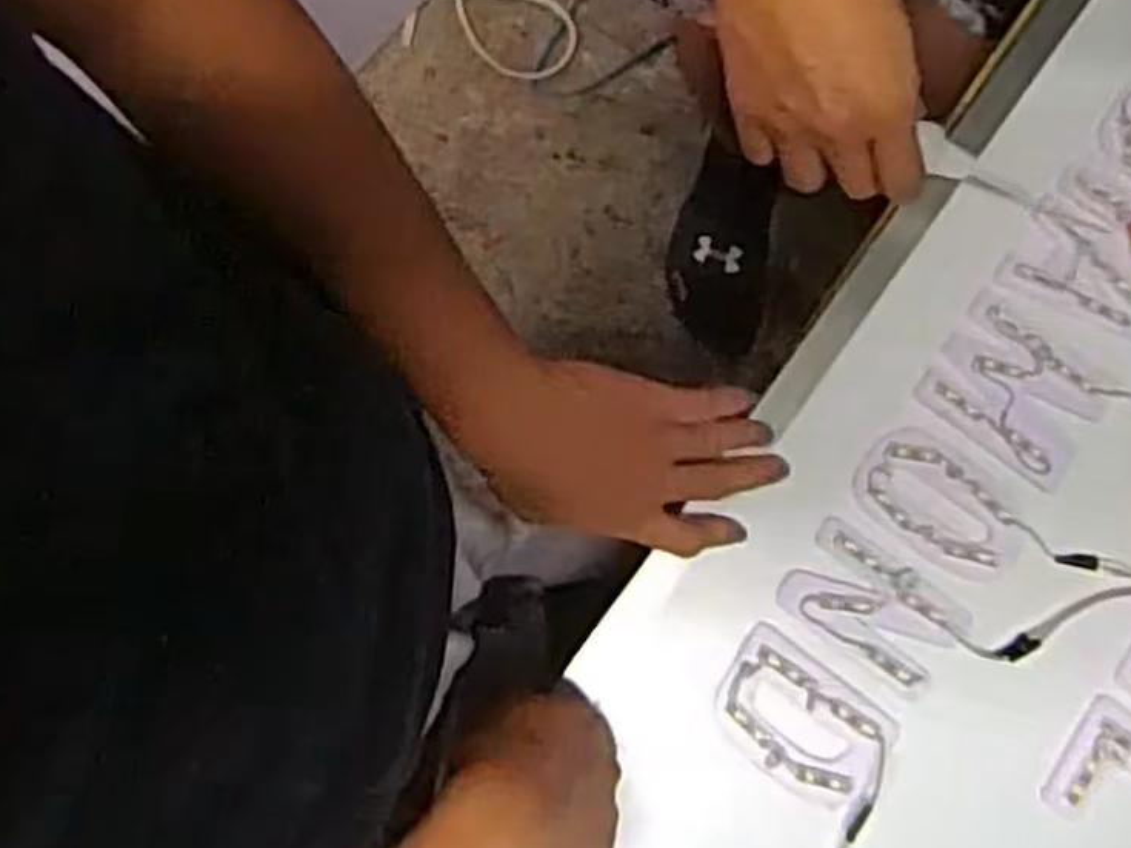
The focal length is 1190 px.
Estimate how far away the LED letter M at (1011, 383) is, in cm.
60.2
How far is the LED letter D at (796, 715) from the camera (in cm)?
56.3
